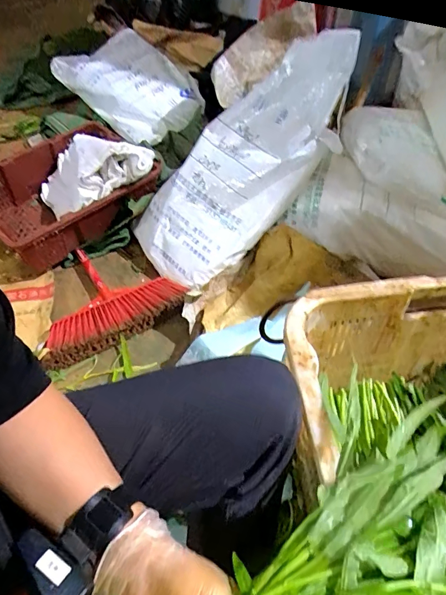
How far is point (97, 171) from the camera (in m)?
1.022
